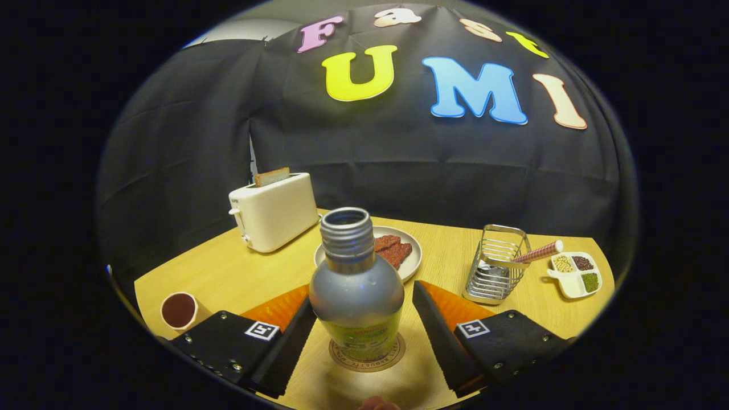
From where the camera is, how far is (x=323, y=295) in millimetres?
92

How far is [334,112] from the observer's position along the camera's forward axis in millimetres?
570

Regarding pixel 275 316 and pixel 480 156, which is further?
pixel 480 156

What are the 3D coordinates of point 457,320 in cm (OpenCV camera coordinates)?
(4.9, 6.9, 7.9)

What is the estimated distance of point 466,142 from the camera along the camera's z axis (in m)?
0.440

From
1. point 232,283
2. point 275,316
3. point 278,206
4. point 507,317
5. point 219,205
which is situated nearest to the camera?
point 507,317

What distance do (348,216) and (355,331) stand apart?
0.264 ft

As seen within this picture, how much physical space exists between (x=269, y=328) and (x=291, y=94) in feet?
2.962

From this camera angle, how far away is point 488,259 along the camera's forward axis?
0.589 ft

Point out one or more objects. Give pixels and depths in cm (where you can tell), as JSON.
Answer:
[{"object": "wooden table", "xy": [228, 273], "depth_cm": 31.1}, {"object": "round printed coaster", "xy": [397, 353]}, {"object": "white toaster", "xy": [273, 212], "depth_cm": 38.4}, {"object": "plate", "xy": [413, 259], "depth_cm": 32.7}, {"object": "small paper cup", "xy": [179, 310]}, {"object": "wire rack", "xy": [495, 270]}]

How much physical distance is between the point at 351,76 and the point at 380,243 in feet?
2.081

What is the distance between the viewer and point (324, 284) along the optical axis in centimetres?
9.4

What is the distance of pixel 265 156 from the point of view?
809mm

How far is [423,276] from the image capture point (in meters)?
0.304

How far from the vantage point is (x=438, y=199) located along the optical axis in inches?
21.35

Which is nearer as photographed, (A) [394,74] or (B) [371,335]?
(B) [371,335]

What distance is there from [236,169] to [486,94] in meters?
1.116

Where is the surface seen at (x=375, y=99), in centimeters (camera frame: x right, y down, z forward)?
(1.9, -41.6, 49.6)
